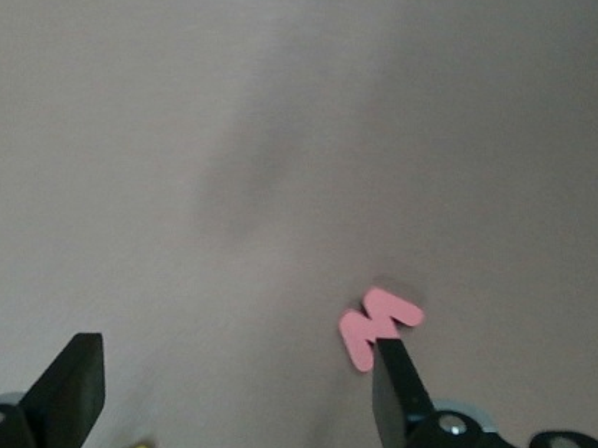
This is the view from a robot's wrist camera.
Is the pink-red foam letter leftward or rightward of the gripper? Hmm, right.
Distance from the jaw tips to the pink-red foam letter along the approach axis (cm)? 6.8 centimeters or so.
